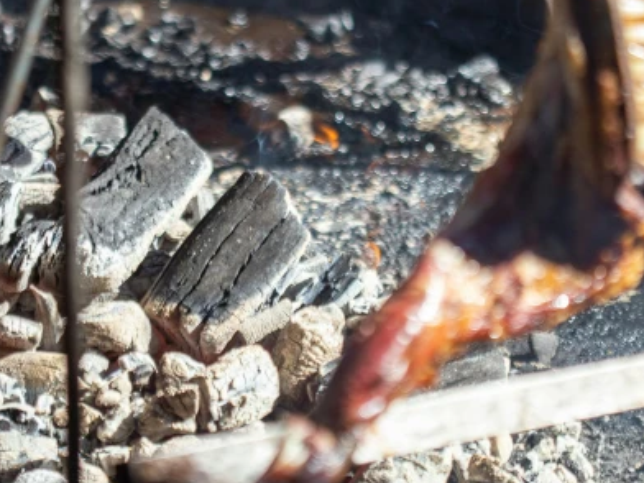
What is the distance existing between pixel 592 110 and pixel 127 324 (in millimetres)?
2093

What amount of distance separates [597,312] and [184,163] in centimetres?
179

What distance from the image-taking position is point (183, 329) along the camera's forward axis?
3.83m

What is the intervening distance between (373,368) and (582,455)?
6.33 ft

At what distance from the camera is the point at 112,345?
3777 millimetres

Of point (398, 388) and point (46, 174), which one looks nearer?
point (398, 388)

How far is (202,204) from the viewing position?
14.5 feet

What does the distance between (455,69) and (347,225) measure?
6.09 feet

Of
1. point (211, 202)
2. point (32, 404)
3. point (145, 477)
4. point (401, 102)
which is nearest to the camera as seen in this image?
point (145, 477)

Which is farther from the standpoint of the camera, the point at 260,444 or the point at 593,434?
the point at 593,434

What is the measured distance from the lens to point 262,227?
4.03 m

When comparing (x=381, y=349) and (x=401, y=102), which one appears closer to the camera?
(x=381, y=349)

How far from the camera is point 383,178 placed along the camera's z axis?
5.31 m

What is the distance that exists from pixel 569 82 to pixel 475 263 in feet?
1.38

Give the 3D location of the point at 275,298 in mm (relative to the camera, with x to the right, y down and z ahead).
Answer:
(-176, 211, 4000)

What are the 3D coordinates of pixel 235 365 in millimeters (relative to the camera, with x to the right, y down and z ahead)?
(-301, 431, 3729)

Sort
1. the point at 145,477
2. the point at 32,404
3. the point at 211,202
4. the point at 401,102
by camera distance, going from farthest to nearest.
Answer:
the point at 401,102
the point at 211,202
the point at 32,404
the point at 145,477

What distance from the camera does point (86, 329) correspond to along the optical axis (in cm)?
373

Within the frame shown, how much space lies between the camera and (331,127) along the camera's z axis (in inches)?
226

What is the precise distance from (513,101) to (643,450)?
2723mm

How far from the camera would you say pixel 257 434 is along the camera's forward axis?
215 cm

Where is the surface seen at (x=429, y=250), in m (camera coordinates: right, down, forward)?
(0.23, 0.02, 2.31)

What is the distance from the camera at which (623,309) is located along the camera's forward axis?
4.48 metres
